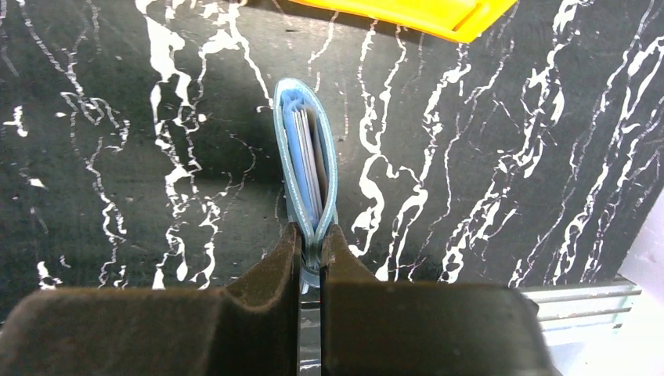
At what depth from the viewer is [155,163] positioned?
207mm

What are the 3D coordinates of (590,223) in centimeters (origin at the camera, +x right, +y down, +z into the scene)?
(28.7, 3.6, 37.4)

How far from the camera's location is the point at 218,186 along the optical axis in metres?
0.23

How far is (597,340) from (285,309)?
59.5 cm

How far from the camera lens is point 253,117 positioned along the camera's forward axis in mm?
216

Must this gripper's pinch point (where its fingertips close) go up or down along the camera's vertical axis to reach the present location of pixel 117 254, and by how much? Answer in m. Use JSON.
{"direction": "down", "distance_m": 0.024}

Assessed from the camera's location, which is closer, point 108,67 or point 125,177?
point 108,67

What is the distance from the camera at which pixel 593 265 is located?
1.341ft

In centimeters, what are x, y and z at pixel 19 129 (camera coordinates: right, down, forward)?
(-16.7, -3.3, 17.9)

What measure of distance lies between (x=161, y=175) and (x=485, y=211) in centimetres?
27.1

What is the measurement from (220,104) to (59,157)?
9.4 cm

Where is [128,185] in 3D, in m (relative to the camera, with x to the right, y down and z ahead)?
(-0.125, -0.004, 0.207)

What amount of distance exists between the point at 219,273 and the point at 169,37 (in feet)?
0.52

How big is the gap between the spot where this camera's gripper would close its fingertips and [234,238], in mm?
114

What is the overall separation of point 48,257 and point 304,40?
20.7 centimetres

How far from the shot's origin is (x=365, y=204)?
0.881ft

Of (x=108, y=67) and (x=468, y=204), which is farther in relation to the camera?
(x=468, y=204)

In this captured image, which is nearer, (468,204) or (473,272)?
(468,204)

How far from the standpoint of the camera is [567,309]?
425mm

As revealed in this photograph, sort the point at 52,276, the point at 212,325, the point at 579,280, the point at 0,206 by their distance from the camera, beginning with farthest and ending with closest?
the point at 579,280
the point at 52,276
the point at 0,206
the point at 212,325

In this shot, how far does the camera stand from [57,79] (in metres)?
0.18

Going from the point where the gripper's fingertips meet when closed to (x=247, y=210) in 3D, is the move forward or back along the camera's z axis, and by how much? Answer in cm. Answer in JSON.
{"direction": "forward", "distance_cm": 8.9}

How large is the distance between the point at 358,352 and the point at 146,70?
20.6 centimetres

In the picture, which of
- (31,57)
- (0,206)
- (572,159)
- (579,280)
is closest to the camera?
(31,57)

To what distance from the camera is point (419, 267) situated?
0.31m

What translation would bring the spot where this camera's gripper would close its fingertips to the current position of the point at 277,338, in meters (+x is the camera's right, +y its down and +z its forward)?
(-0.002, 0.009, -0.087)

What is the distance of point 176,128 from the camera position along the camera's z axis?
20.4cm
